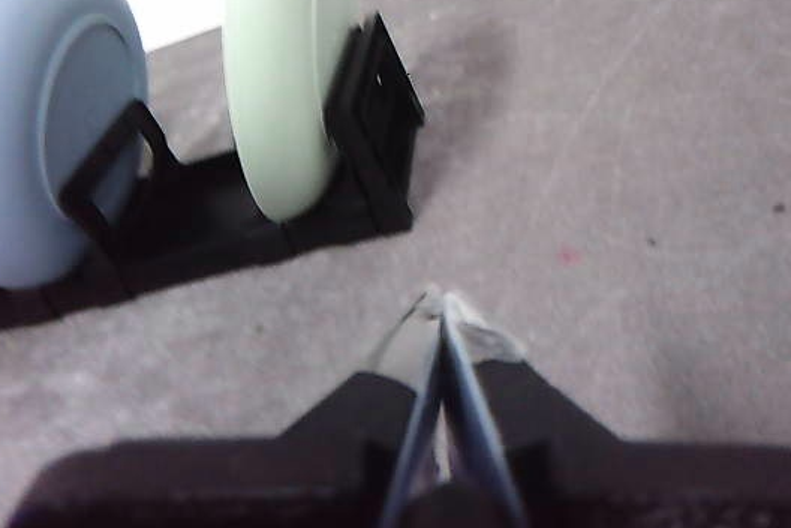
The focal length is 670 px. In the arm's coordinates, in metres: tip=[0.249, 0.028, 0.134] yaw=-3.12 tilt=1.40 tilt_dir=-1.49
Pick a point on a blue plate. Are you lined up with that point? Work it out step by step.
Blue plate: at (50, 57)
Going straight down, the gripper lands: below the picture
Error right in the picture ≈ -0.198 m
Error up in the picture ≈ 0.221 m
Picture right, in the arm's axes = (cos(yaw), sin(yaw)) = (cos(-3.12), sin(-3.12)) = (-1.000, -0.022)
Picture up, in the arm's axes = (-sin(yaw), cos(yaw)) = (0.022, -1.000)
Move = error right × picture right + error up × picture up = -0.198 × (-1.000, -0.022) + 0.221 × (0.022, -1.000) = (0.203, -0.217) m
New position = tip + move = (0.249, 0.028) + (0.203, -0.217) = (0.452, -0.189) m
Length of the move = √(0.203² + (-0.217)²) = 0.297 m
Lined up (within 0.02 m)? 0.297 ≥ 0.02, so no
